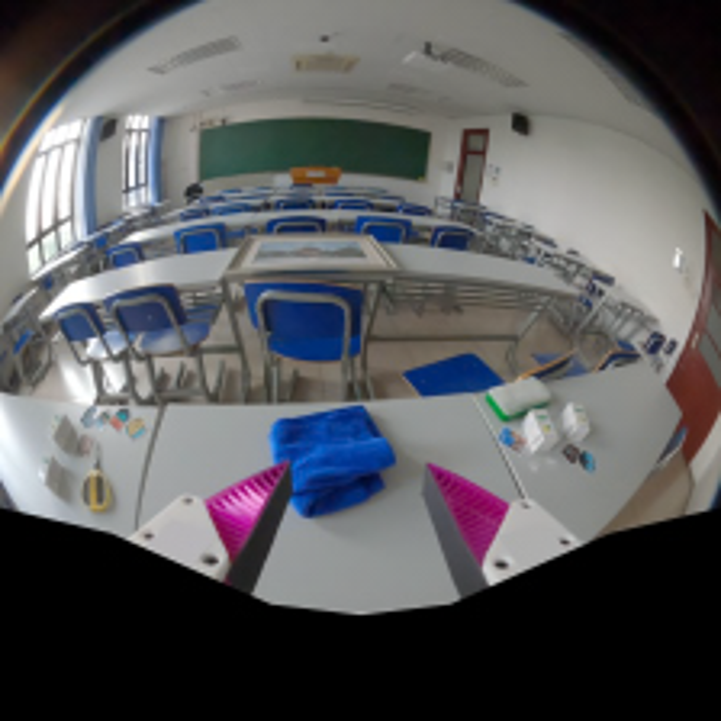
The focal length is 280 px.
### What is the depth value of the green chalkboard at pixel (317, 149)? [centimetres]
508.2 centimetres

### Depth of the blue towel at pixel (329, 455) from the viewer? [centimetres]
36.7 centimetres

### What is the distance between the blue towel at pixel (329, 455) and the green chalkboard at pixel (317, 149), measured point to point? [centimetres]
690.9 centimetres

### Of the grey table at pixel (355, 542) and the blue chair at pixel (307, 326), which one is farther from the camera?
the blue chair

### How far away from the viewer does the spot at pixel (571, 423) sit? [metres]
0.457 metres

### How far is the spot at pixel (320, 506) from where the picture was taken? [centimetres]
33.8 centimetres

